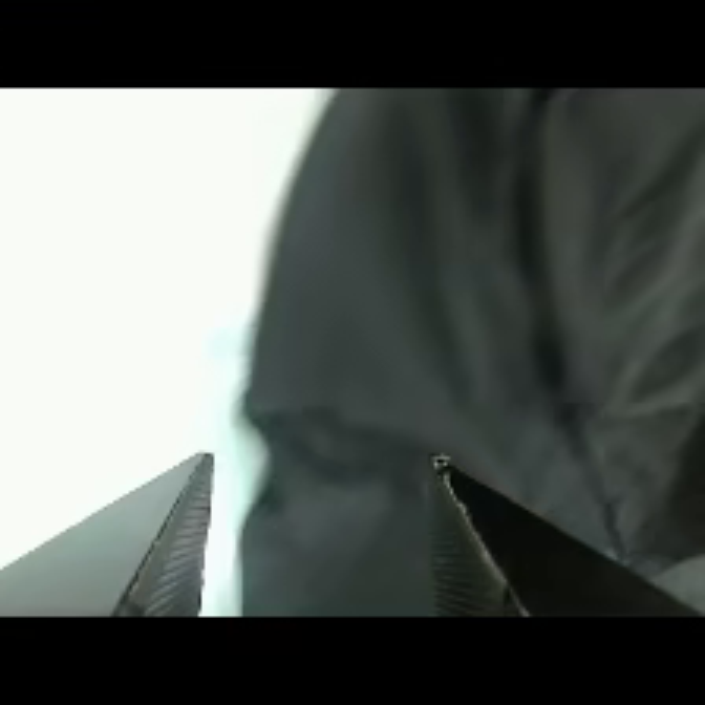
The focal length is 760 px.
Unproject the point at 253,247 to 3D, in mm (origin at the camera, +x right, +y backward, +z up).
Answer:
(-22, -226, 35)

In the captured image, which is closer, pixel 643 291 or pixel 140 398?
pixel 140 398

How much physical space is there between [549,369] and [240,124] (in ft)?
0.617

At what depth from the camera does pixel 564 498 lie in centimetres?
38.8

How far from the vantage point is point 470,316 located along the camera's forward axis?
0.955ft

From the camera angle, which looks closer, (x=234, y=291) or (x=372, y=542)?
(x=234, y=291)

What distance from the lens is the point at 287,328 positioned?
0.246 meters

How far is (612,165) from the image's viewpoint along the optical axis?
30.3 centimetres

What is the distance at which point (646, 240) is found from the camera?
13.26 inches

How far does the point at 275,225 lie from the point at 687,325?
25.7 centimetres

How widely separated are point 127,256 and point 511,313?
0.162 metres

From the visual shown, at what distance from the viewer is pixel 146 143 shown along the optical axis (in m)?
0.196

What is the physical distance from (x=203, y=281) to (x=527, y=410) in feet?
0.580

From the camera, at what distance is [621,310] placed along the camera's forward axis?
1.138 ft

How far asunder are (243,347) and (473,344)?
10.3 cm

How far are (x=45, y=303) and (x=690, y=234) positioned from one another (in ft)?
0.964

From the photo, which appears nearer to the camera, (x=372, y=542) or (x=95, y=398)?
(x=95, y=398)

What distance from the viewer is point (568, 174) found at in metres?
0.291

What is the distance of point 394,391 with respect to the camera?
0.285m

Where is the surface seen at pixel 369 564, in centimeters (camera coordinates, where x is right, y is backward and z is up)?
(1.7, -32.1, -8.5)

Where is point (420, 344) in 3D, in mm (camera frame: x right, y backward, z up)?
(34, -282, 8)
